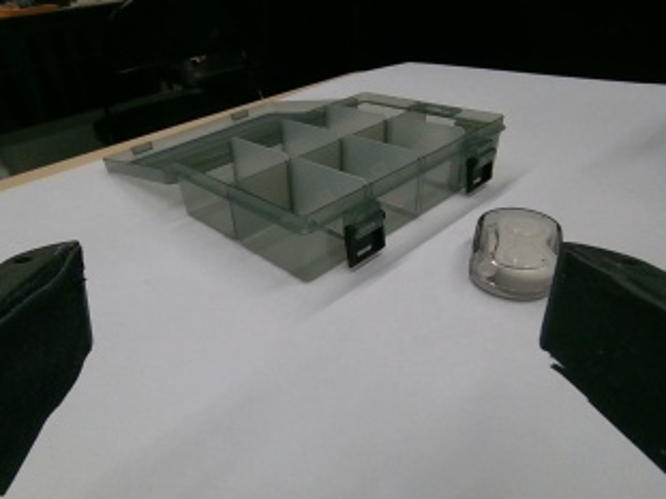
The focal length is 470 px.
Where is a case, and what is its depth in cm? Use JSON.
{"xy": [307, 176], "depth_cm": 28.4}
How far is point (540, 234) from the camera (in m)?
0.237
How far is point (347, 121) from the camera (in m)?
0.370
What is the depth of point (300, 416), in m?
0.176
